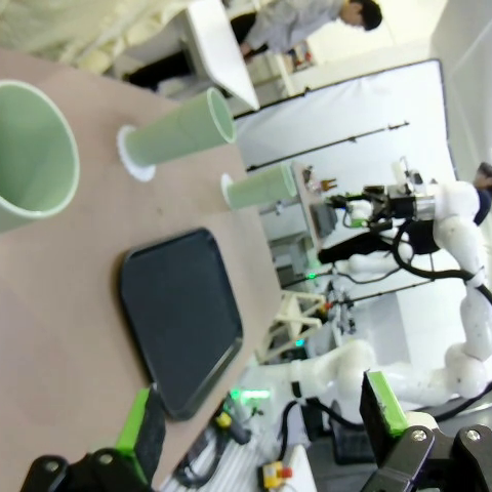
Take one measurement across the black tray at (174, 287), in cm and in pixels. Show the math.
Real span ≈ 26.1 cm
Edge pixels: (159, 243), (207, 393)
Span in the image = sqrt((207 - 159)^2 + (393 - 243)^2) = 157 px
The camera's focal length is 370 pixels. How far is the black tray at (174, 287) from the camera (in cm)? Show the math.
Depth = focal length * real span / span in the image = 370 * 26.1 / 157 = 61.5 cm
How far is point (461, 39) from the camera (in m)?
2.477
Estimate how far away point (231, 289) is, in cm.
78.1
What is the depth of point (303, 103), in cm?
261.0
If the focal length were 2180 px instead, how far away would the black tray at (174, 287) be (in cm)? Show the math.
Depth = focal length * real span / span in the image = 2180 * 26.1 / 157 = 362.4 cm
